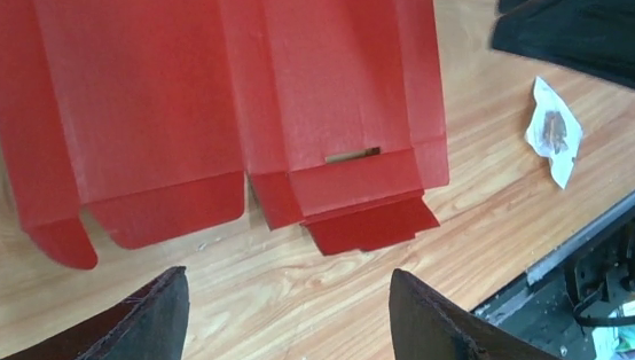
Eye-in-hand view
Question: Which of point (34, 87) and point (248, 224) is the camera farther from?
[A] point (248, 224)
[B] point (34, 87)
Answer: [A] point (248, 224)

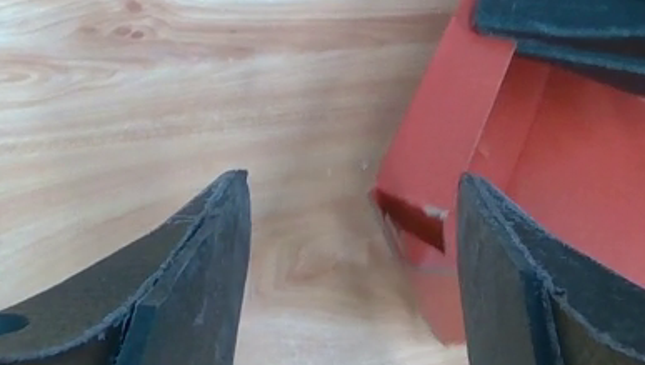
Question: Which of point (144, 204) and point (530, 67) is the camera farther from?
[A] point (144, 204)
[B] point (530, 67)
Answer: [B] point (530, 67)

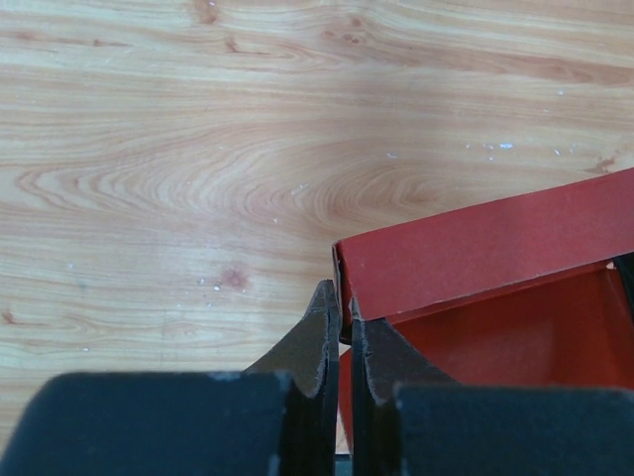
Question: Which of point (126, 104) and point (174, 399) is the camera farther from?
[A] point (174, 399)
[B] point (126, 104)
Answer: [B] point (126, 104)

